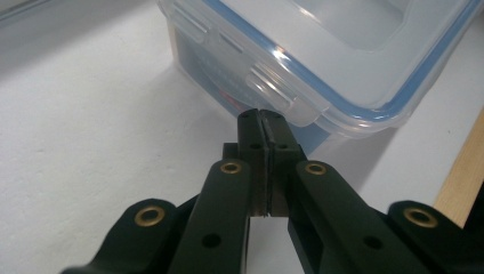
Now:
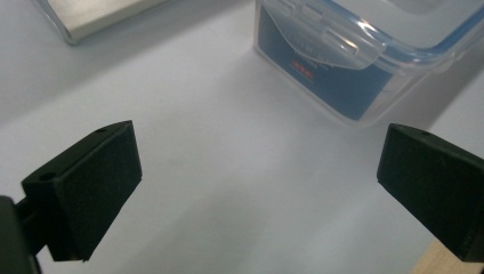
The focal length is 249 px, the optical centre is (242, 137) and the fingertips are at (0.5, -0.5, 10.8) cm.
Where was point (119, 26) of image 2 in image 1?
out of view
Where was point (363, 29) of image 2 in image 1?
[297, 77]
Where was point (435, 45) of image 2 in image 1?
[387, 100]
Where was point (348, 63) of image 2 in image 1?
[282, 113]
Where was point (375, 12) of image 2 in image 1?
[311, 47]
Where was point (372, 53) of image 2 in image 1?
[311, 109]
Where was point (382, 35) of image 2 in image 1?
[323, 87]
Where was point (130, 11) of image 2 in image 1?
out of view
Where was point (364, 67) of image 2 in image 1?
[304, 126]
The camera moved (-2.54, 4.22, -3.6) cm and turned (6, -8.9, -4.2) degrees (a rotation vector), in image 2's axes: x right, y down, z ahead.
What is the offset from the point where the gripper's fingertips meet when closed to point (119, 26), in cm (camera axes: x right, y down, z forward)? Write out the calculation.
Match in image 1: out of view, so can't triangulate
Estimated depth ≈ 21.3 cm
Right of the camera = (x − centre x) × depth / focal length = (119 − 242) × 21.3 / 249 = -10.5 cm
Down from the camera = (y − centre y) × depth / focal length = (26 − 137) × 21.3 / 249 = -9.5 cm
From the fingertips = (right, down, depth) − fingertips = (-10.5, -9.5, 21.3) − (0.5, -0.5, 10.8) = (-11.0, -9.0, 10.5) cm
Between the fingers? no
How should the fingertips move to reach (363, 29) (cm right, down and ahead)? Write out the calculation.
Match in image 1: (297, 77)
Lens distortion: small
With the camera's turn undone = (297, 77) rotated by (-6, 8.9, 4.2) degrees = (341, 108)
Shift in y = 108 − 29 = 79 px
Pixels from centre = 108 − 137 = -29 px
Depth = (focal length × move down − pixels from centre × move ahead) / shift = (249 × 4.22 − (-29) × (-3.6)) / 79 = (1050.78 − 104.4) / 79 = 946.38 / 79 = 12.0 cm
Right of the camera = (x − centre x) × depth / focal length = (363 − 242) × 12.0 / 249 = 5.8 cm
Down from the camera = (y − centre y) × depth / focal length = (29 − 137) × 12.0 / 249 = -5.2 cm
From the fingertips = (right, down, depth) − fingertips = (5.8, -5.2, 12.0) − (0.5, -0.5, 10.8) = (5.3, -4.7, 1.2) cm
Between the fingers? no
